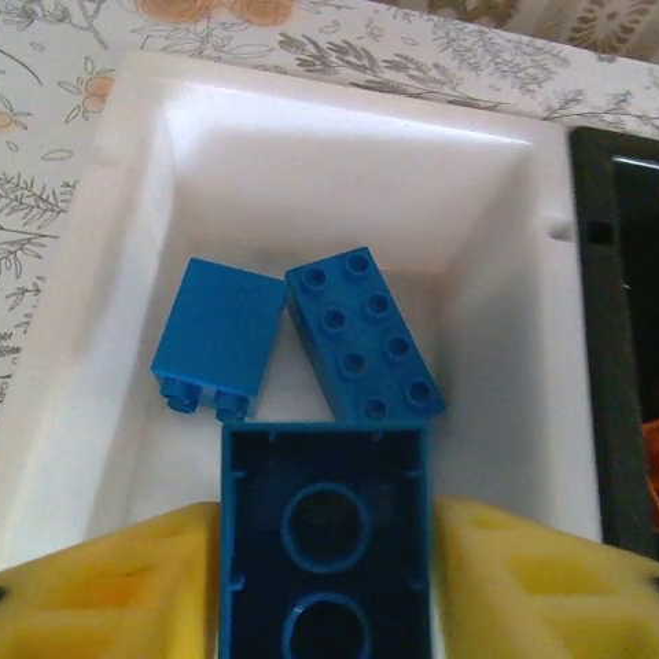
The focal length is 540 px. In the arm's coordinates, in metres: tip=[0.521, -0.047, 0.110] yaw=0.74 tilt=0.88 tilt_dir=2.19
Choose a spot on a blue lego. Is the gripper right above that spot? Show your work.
Blue lego: pixel (324, 542)
Where the gripper would land: (328, 526)
Error right in the picture ≈ -0.002 m
Error up in the picture ≈ -0.004 m
Picture right, in the arm's axes = (cos(yaw), sin(yaw)) = (cos(0.74), sin(0.74)) = (0.738, 0.674)
Picture up, in the arm's axes = (-sin(yaw), cos(yaw)) = (-0.674, 0.738)
Move = error right × picture right + error up × picture up = -0.002 × (0.738, 0.674) + (-0.004) × (-0.674, 0.738) = (0.001, -0.004) m
Goal = tip + move = (0.521, -0.047) + (0.001, -0.004) = (0.522, -0.051) m
Length of the move = √(0.001² + (-0.004)²) = 0.004 m
Lined up (within 0.02 m)? 0.004 < 0.02, so yes
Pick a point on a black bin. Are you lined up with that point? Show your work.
Black bin: pixel (600, 343)
Where the gripper would land: (328, 526)
Error right in the picture ≈ 0.064 m
Error up in the picture ≈ 0.039 m
Picture right, in the arm's axes = (cos(yaw), sin(yaw)) = (cos(0.74), sin(0.74)) = (0.738, 0.674)
Picture up, in the arm's axes = (-sin(yaw), cos(yaw)) = (-0.674, 0.738)
Move = error right × picture right + error up × picture up = 0.064 × (0.738, 0.674) + 0.039 × (-0.674, 0.738) = (0.021, 0.072) m
Goal = tip + move = (0.521, -0.047) + (0.021, 0.072) = (0.542, 0.025) m
Length of the move = √(0.021² + 0.072²) = 0.075 m
Lined up (within 0.02 m)? 0.075 ≥ 0.02, so no
